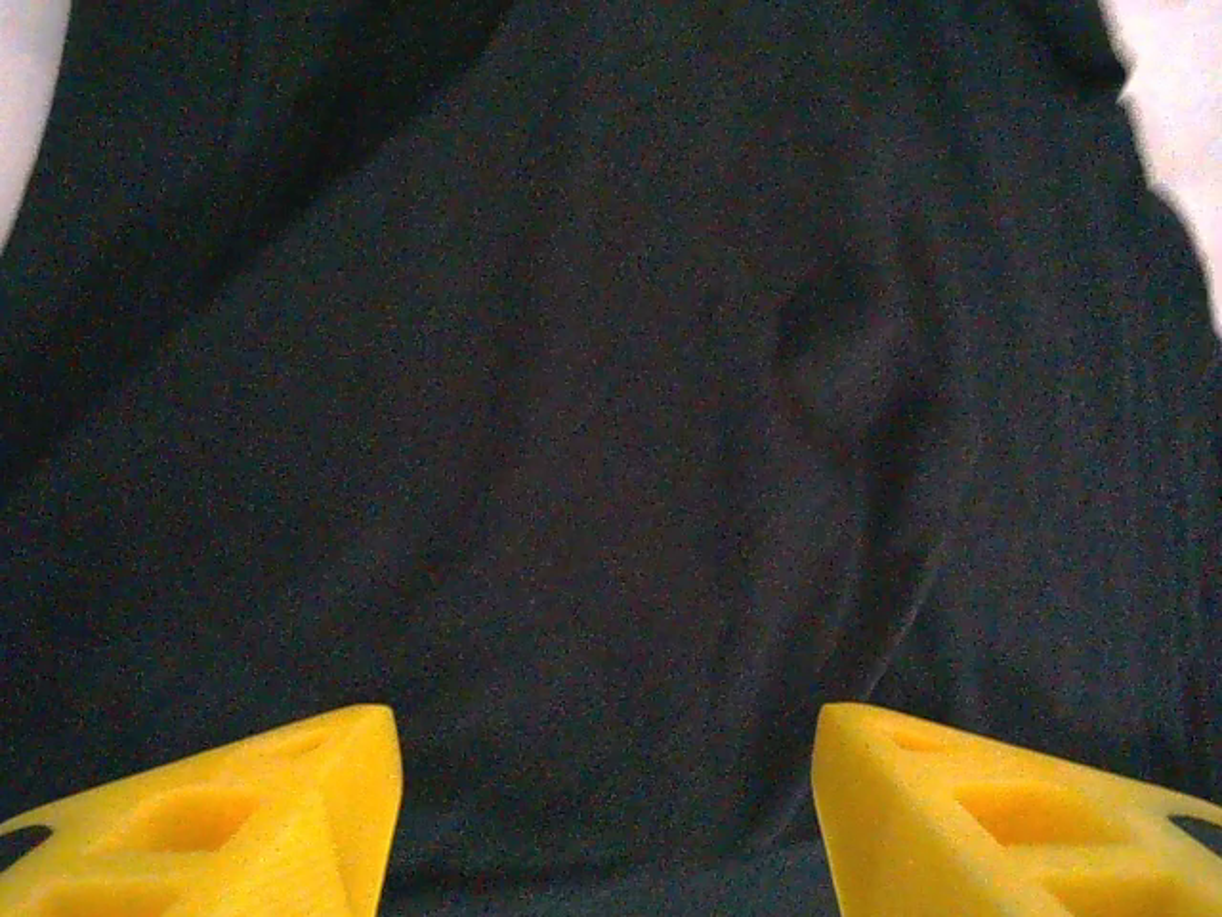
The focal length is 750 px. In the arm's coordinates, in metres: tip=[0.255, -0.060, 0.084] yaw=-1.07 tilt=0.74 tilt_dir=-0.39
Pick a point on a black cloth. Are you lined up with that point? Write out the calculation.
Black cloth: pixel (596, 386)
Spot straight below the gripper: (414, 642)
Error right in the picture ~ 0.041 m
Error up in the picture ~ 0.050 m
Picture right, in the arm's axes = (cos(yaw), sin(yaw)) = (cos(-1.07), sin(-1.07)) = (0.480, -0.877)
Picture up, in the arm's axes = (-sin(yaw), cos(yaw)) = (0.877, 0.480)
Move = error right * picture right + error up * picture up = 0.041 * (0.480, -0.877) + 0.050 * (0.877, 0.480) = (0.064, -0.012) m
Goal = tip + move = (0.255, -0.060) + (0.064, -0.012) = (0.319, -0.072) m
Distance to move = sqrt(0.064**2 + (-0.012)**2) = 0.065 m
Lined up (within 0.02 m)? 0.065 >= 0.02, so no
